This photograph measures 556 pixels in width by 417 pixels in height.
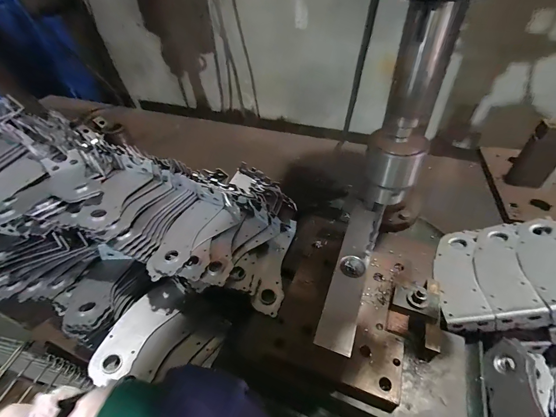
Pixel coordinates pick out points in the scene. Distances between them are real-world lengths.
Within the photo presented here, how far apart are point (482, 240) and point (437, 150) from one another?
2.761 feet

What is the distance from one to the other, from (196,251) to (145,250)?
0.261ft

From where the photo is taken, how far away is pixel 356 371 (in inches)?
14.21

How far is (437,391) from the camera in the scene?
14.22 inches

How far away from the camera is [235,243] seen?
19.40 inches

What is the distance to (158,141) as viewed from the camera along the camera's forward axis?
107.9 centimetres

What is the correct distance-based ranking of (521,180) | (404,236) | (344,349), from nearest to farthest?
1. (344,349)
2. (404,236)
3. (521,180)

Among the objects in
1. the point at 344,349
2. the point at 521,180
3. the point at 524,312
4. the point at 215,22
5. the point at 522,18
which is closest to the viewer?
the point at 344,349

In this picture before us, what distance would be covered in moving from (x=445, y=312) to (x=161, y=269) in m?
0.430

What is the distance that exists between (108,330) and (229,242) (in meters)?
0.223

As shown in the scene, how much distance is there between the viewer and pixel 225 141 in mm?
1022

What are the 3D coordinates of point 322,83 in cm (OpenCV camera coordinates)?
(20.8, -59.0, 132.6)

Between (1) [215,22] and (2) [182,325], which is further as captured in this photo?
(1) [215,22]

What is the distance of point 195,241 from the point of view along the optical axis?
18.59 inches

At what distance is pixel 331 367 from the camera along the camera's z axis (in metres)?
0.367

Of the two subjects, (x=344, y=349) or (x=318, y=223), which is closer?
(x=344, y=349)

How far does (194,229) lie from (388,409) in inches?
14.98

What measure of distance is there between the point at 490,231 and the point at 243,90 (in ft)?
3.799

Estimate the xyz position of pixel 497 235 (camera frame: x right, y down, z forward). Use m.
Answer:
(0.380, 0.046, 0.488)

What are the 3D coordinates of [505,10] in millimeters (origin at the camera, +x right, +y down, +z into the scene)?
(688, -598, 853)

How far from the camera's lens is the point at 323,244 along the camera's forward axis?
0.508m

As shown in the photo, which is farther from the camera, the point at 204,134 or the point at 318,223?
the point at 204,134

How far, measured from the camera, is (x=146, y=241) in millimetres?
452
